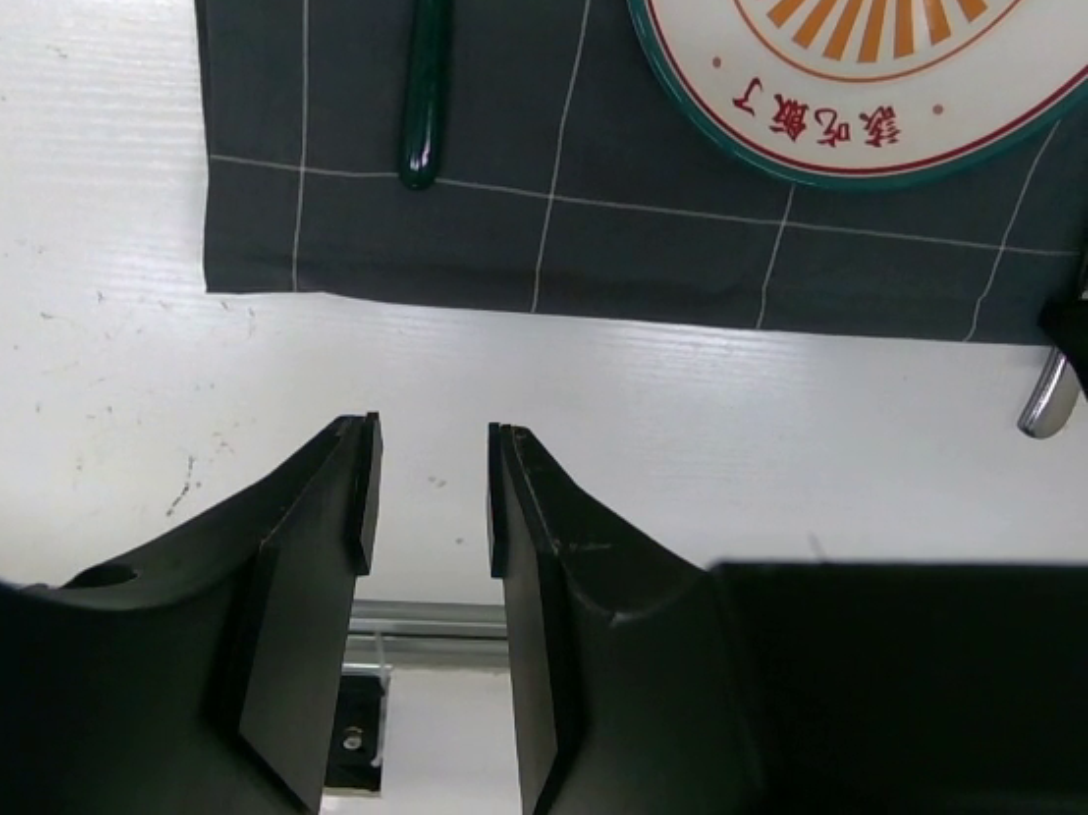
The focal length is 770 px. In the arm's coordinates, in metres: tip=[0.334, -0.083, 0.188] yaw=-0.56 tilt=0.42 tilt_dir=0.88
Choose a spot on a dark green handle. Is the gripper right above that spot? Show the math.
Dark green handle: pixel (431, 28)
Going straight down, the gripper lands at: (422, 195)
Error right in the picture ~ 0.003 m
Error up in the picture ~ 0.062 m
Picture right, in the arm's axes = (cos(yaw), sin(yaw)) = (cos(-0.56), sin(-0.56)) = (0.847, -0.531)
Picture up, in the arm's axes = (-sin(yaw), cos(yaw)) = (0.531, 0.847)
Move = error right * picture right + error up * picture up = 0.003 * (0.847, -0.531) + 0.062 * (0.531, 0.847) = (0.035, 0.051) m
Goal = tip + move = (0.334, -0.083) + (0.035, 0.051) = (0.369, -0.032) m
Distance to move = sqrt(0.035**2 + 0.051**2) = 0.062 m
Lined up (within 0.02 m)? 0.062 >= 0.02, so no
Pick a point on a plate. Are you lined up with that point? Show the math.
Plate: pixel (867, 30)
Going straight down, the gripper lands at: (422, 195)
Error right in the picture ~ 0.162 m
Error up in the picture ~ 0.062 m
Picture right, in the arm's axes = (cos(yaw), sin(yaw)) = (cos(-0.56), sin(-0.56)) = (0.847, -0.531)
Picture up, in the arm's axes = (-sin(yaw), cos(yaw)) = (0.531, 0.847)
Move = error right * picture right + error up * picture up = 0.162 * (0.847, -0.531) + 0.062 * (0.531, 0.847) = (0.170, -0.034) m
Goal = tip + move = (0.334, -0.083) + (0.170, -0.034) = (0.504, -0.117) m
Distance to move = sqrt(0.170**2 + (-0.034)**2) = 0.173 m
Lined up (within 0.02 m)? 0.173 >= 0.02, so no
